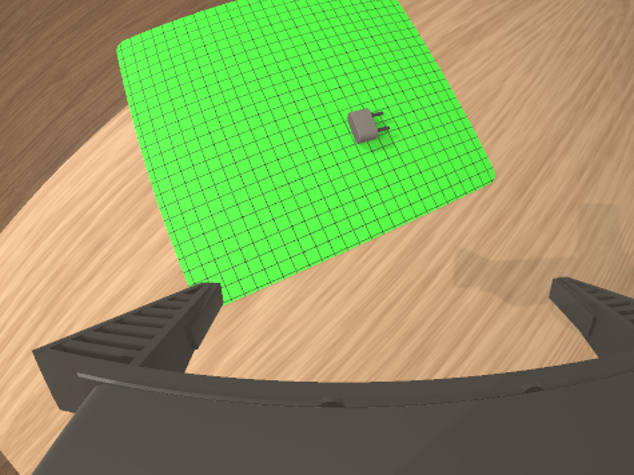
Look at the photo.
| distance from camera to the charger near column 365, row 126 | 40cm. |
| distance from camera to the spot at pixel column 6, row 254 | 35cm. |
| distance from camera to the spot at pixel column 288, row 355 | 38cm. |
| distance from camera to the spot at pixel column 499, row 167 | 44cm. |
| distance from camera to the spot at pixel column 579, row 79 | 48cm. |
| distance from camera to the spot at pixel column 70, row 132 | 118cm. |
